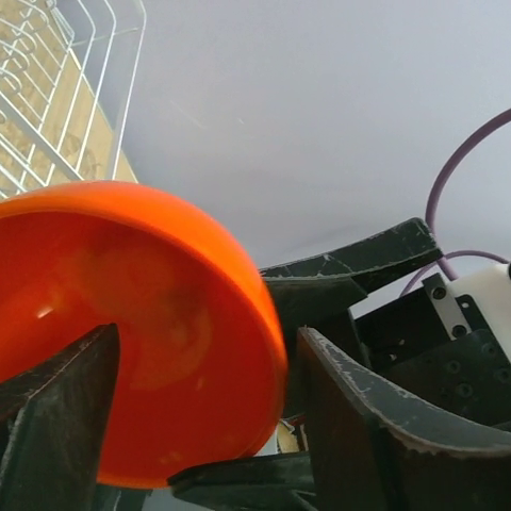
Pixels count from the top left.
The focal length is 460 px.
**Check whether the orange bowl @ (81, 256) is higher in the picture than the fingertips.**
yes

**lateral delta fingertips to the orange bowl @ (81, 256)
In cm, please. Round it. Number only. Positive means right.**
-5

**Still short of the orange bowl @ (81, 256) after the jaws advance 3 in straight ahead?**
no

